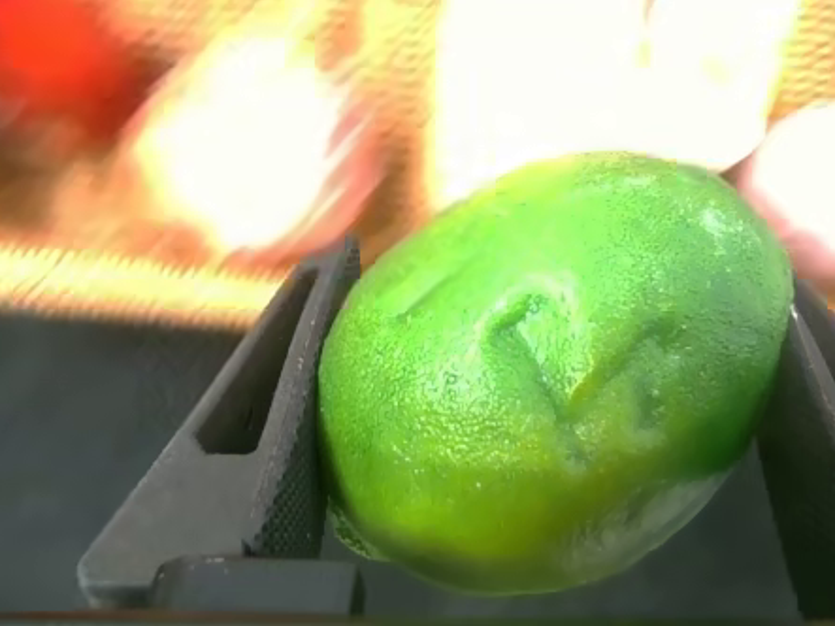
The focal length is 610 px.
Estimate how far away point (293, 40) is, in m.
0.226
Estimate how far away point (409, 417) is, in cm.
7.9
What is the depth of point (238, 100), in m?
0.168
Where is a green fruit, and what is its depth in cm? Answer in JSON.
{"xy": [553, 345], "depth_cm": 7.8}
